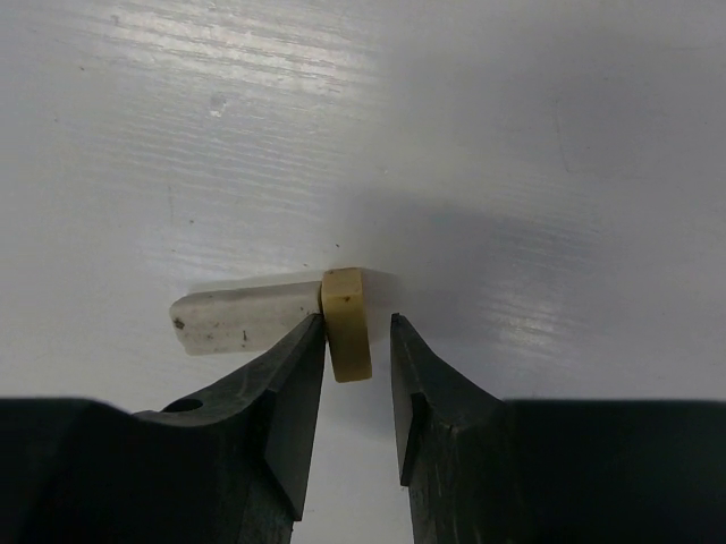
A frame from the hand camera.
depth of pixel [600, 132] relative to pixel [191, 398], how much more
0.053m.
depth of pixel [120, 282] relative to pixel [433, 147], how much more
0.026m.
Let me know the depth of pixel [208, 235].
Looks like 0.154m.
